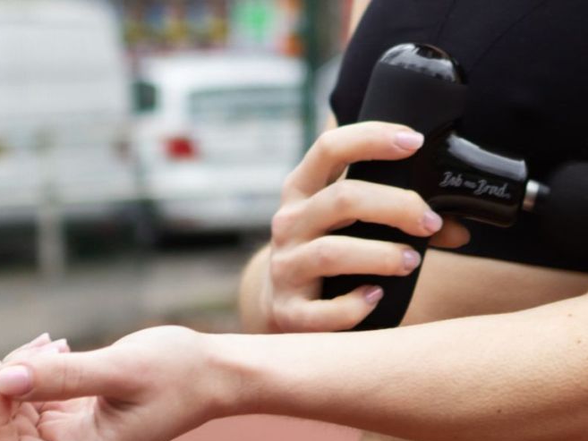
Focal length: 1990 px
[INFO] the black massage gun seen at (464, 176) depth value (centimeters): 85
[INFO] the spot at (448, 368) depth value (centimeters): 79
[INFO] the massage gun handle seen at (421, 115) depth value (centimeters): 84
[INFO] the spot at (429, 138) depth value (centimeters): 85
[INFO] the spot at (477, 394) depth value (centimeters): 79
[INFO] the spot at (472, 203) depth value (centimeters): 86
